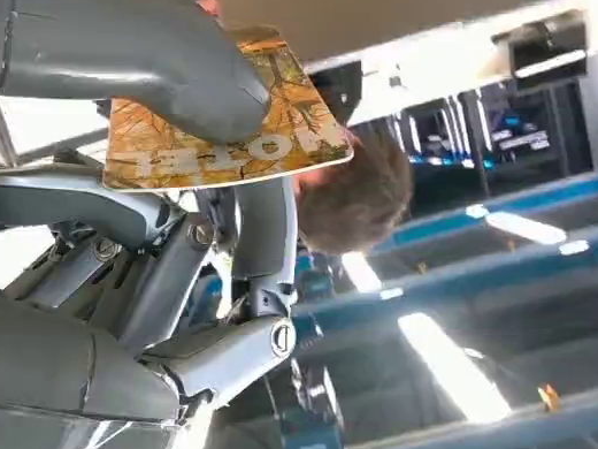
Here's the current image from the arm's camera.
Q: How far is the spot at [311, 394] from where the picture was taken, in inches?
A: Roughly 87.4 inches
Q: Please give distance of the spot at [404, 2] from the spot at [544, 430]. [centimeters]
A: Roughly 249.8 centimeters
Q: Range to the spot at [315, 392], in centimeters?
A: Roughly 221.3 centimeters
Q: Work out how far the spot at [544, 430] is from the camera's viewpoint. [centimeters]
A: Roughly 230.8 centimeters
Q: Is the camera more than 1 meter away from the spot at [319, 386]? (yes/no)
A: Yes
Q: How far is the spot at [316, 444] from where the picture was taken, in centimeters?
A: Roughly 210.7 centimeters
